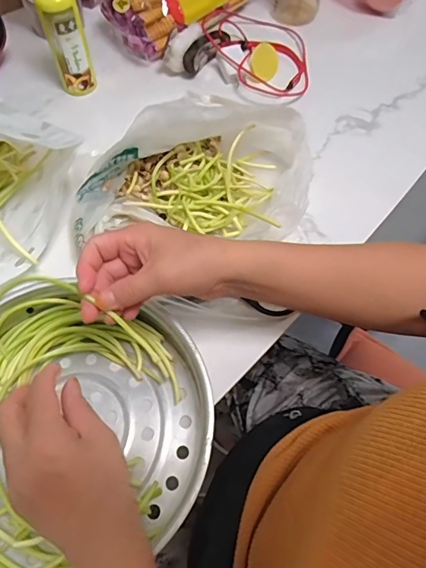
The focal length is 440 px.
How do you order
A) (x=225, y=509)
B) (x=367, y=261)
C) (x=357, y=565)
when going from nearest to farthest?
(x=357, y=565)
(x=367, y=261)
(x=225, y=509)

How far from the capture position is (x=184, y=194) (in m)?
0.51

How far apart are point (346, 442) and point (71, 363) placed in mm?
283

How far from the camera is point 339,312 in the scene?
38.3 cm

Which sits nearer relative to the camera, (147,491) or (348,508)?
(348,508)

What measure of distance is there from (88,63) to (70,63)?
29mm

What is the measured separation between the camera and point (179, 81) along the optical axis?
2.182 ft

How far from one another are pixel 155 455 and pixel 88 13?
2.394 ft

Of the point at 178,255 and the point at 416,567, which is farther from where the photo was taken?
the point at 178,255

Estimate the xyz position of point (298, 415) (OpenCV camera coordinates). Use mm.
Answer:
(91, 140, 473)

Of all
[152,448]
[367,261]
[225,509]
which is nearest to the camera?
[367,261]

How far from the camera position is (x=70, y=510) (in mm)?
263

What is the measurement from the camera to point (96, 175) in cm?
50.8

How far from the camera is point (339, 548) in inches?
9.88

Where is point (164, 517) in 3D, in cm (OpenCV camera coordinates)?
(-4.3, 20.4, 38.9)

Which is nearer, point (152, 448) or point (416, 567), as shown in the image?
point (416, 567)

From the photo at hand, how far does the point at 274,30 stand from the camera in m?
0.72

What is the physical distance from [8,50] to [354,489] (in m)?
0.77

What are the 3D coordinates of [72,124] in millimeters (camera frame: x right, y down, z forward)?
(-219, -249, 663)

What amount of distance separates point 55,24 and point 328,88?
1.723 feet

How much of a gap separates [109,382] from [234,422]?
267 millimetres

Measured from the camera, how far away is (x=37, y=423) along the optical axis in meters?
0.28

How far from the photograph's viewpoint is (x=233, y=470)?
0.48 m
